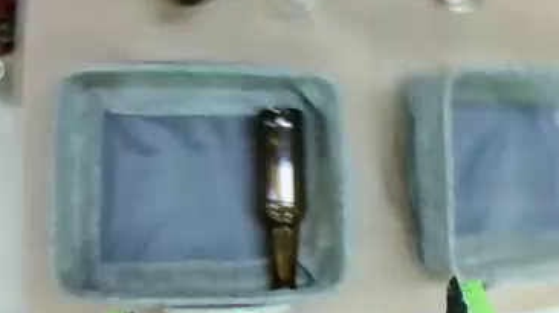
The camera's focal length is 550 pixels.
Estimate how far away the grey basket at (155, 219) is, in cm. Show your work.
True size ≈ 28.3 cm
Edge pixels: (54, 183), (344, 183)
Size in the image = 344 - 54 = 290 px
Depth = focal length * true size / size in the image = 550 * 28.3 / 290 = 53.7 cm
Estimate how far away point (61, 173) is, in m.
0.51
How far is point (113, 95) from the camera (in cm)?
56.7
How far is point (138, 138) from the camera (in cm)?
57.9
